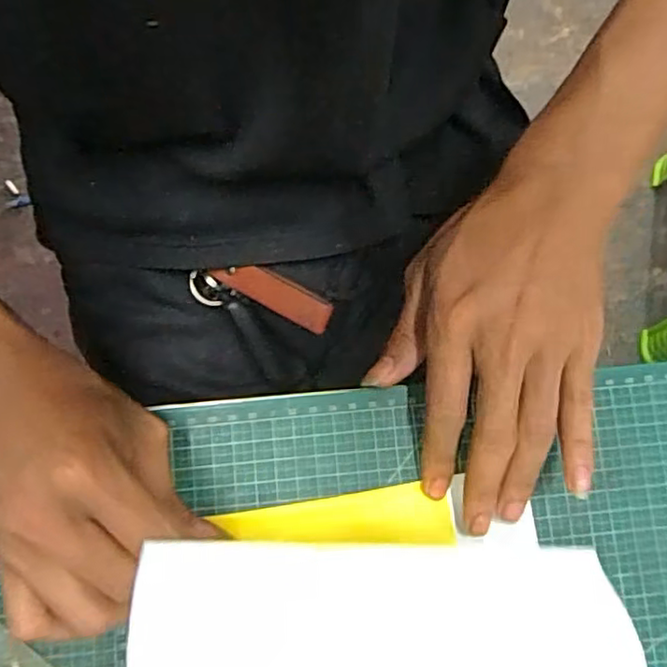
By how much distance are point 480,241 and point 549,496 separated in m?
0.127

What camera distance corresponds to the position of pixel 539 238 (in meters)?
0.288

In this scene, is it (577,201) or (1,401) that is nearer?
(1,401)

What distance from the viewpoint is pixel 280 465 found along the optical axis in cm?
30.9

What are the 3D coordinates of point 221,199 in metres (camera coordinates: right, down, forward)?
(-0.067, -0.080, 0.389)

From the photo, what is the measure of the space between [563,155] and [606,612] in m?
0.197

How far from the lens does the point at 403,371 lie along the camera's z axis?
304 mm

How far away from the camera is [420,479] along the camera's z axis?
0.303 meters

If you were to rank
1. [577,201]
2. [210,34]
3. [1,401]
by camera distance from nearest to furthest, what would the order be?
[1,401] → [577,201] → [210,34]

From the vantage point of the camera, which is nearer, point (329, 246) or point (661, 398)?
point (661, 398)

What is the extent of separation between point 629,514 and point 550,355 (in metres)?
0.094

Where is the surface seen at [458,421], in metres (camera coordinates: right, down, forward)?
(0.058, 0.041, 0.288)

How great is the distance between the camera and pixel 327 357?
0.440m

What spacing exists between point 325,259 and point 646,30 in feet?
0.666

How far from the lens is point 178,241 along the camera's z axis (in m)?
0.393

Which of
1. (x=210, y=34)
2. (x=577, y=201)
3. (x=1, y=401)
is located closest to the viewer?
(x=1, y=401)

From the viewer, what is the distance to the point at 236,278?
394 millimetres

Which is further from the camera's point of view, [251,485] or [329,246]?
[329,246]

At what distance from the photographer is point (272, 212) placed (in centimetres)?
39.0

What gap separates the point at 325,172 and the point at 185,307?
0.122 meters

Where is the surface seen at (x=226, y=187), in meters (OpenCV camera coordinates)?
(-0.063, -0.087, 0.388)

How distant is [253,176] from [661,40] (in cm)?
22.4

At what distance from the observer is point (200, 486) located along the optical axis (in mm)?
308
